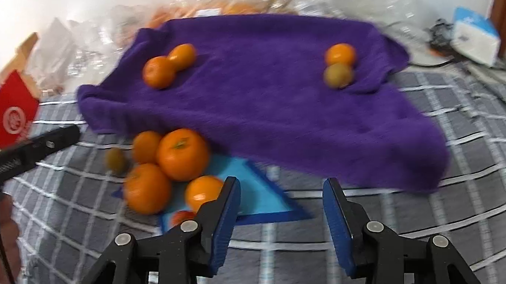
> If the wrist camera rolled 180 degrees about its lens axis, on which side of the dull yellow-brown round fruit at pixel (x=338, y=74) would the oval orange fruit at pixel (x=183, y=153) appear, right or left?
Right
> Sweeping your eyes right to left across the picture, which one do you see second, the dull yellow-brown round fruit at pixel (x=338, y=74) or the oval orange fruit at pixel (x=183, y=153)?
The oval orange fruit
